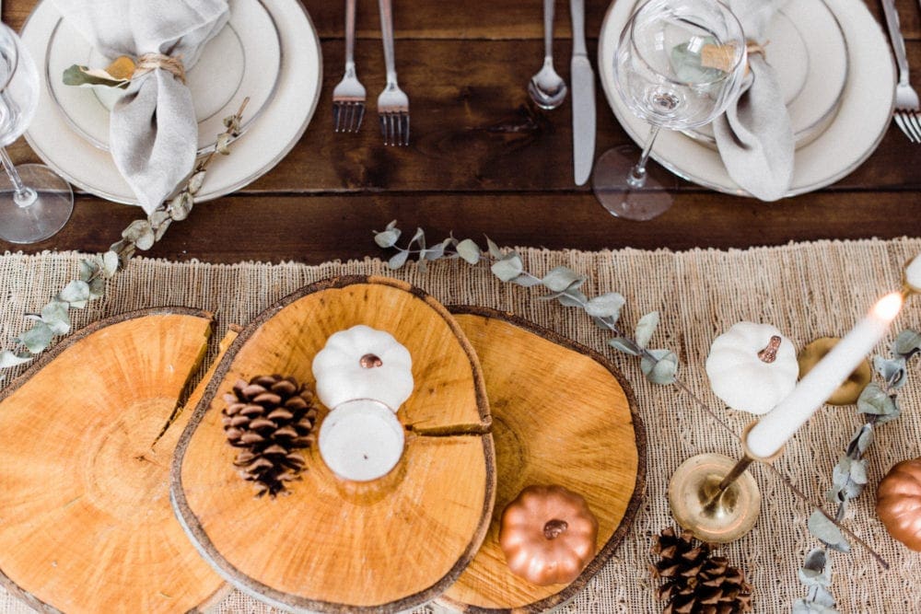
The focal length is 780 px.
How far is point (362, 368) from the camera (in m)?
0.720
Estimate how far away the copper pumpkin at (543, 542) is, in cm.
74.5
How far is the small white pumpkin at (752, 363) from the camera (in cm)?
86.1
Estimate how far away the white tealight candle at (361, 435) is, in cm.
70.2
